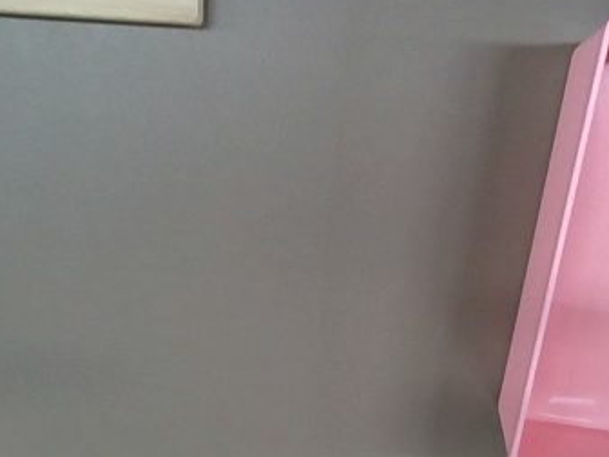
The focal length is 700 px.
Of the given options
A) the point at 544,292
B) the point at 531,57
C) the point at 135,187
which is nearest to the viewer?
the point at 544,292

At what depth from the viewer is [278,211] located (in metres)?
0.559

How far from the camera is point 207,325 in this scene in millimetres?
577

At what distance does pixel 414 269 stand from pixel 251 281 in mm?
131

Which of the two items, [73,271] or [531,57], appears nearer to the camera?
[531,57]

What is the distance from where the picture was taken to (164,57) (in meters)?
0.550

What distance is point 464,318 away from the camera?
55.7cm

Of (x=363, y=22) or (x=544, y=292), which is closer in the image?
(x=544, y=292)

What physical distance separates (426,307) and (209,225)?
0.185 meters

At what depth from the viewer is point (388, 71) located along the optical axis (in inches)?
21.13

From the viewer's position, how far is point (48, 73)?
1.838 feet

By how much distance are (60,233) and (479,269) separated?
0.333 meters

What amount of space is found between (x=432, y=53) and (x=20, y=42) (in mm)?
306

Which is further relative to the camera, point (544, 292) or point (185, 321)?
point (185, 321)

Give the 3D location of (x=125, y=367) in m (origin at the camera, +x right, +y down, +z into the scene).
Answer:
(-0.146, 0.115, 0.589)

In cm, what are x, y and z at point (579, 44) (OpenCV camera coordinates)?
(20.5, -13.8, 52.0)

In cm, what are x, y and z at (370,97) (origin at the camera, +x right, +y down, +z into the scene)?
(5.1, -9.8, 54.0)

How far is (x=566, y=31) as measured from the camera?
0.520 m

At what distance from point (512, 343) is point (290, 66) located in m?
0.279

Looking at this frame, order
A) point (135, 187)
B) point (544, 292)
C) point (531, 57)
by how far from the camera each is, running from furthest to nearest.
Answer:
1. point (135, 187)
2. point (531, 57)
3. point (544, 292)

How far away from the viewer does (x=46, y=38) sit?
55.7 cm

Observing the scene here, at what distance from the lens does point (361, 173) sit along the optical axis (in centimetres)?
54.9

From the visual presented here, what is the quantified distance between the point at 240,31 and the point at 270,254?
6.63 inches
